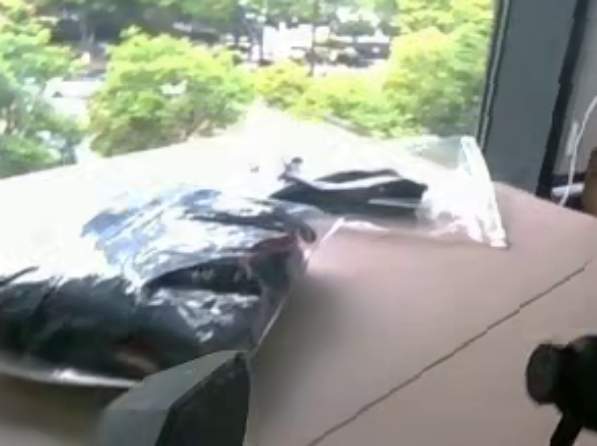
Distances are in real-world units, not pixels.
The Euclidean distance from the spot at (176, 168) to the spot at (296, 235) measures 18.5 cm.
From the camera's viewpoint, the closer of the spot at (227, 361) and the spot at (443, 444) is the spot at (227, 361).
The spot at (123, 245) is at a depth of 43.5 cm.
The camera's distance to the spot at (296, 235) is greater than its distance to the spot at (19, 296) by 9.2 cm.
